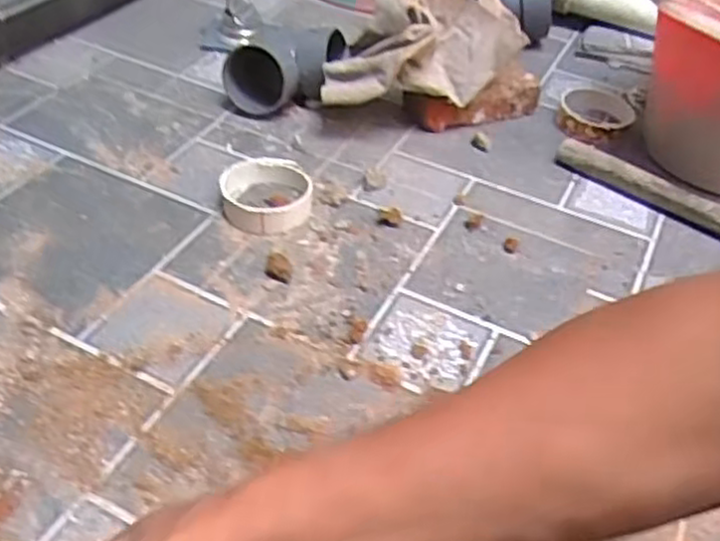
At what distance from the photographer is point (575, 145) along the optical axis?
85.8cm

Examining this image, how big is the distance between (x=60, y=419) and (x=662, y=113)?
25.84 inches

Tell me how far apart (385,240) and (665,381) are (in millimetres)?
427

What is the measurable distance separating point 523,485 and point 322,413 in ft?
0.875

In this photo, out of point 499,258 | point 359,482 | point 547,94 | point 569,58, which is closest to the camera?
point 359,482

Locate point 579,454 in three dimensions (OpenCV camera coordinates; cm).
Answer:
(9.6, 8.1, 32.2)

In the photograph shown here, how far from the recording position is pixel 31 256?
678 mm

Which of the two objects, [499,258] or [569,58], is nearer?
[499,258]

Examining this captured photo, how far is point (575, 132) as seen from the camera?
0.884 meters

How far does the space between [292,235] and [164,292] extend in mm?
136

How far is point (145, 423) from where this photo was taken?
0.556 meters

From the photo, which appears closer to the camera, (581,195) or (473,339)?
(473,339)

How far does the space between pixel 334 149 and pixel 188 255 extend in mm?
224

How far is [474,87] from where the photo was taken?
2.793 feet

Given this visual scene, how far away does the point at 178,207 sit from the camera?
0.746m

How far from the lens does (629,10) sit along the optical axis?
3.640ft

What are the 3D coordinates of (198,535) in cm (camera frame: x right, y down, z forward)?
(-7.4, 12.1, 33.6)

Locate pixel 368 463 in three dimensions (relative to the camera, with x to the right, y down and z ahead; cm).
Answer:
(0.4, 9.1, 34.5)

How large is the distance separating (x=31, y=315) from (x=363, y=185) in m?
0.348

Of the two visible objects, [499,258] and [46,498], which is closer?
[46,498]

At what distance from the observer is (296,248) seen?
0.705 metres

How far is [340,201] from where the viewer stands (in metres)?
0.757

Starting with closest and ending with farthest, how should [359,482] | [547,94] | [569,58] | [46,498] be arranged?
[359,482] → [46,498] → [547,94] → [569,58]
